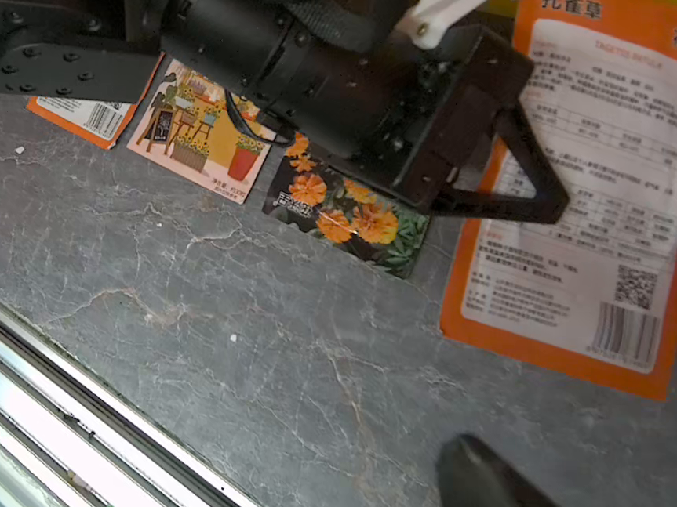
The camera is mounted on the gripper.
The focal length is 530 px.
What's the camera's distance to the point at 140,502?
approx. 374 mm
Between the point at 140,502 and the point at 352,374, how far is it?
approx. 171 mm
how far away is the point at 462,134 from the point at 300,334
approx. 216 mm
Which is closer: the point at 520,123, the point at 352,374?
the point at 520,123
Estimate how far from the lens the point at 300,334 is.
approx. 393 mm
